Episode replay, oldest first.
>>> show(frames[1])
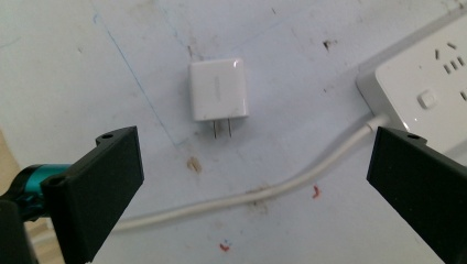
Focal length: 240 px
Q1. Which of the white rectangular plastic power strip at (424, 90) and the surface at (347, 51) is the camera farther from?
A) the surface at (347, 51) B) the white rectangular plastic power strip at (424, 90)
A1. A

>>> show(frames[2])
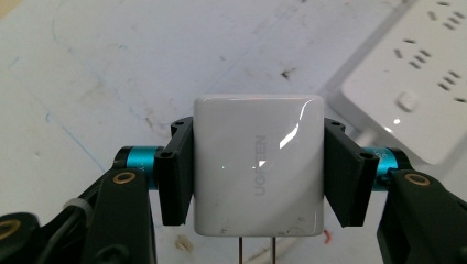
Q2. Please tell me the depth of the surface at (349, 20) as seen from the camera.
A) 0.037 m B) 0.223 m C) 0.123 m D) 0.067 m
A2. B

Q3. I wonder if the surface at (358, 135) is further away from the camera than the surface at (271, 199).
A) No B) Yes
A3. B

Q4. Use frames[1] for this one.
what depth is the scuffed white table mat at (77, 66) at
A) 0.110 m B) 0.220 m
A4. B

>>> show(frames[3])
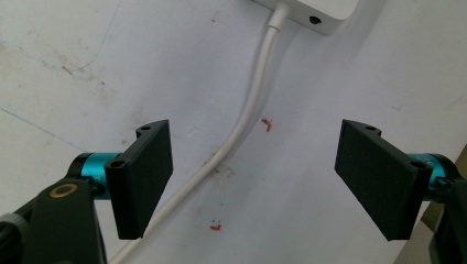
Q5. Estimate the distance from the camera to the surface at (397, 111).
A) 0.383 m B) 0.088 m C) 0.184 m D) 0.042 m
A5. C

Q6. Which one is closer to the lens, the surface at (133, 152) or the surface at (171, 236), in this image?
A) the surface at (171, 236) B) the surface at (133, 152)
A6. B

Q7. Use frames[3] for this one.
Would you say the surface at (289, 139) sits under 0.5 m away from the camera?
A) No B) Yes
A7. B

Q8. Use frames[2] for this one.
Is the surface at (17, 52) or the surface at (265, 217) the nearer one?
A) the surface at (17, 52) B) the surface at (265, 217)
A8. B

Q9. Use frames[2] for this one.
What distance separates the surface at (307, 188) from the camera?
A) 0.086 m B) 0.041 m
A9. A

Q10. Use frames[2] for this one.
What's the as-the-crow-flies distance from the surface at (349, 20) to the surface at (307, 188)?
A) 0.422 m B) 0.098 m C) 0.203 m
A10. C

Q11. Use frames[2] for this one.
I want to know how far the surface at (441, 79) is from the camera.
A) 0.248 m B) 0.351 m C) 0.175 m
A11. C

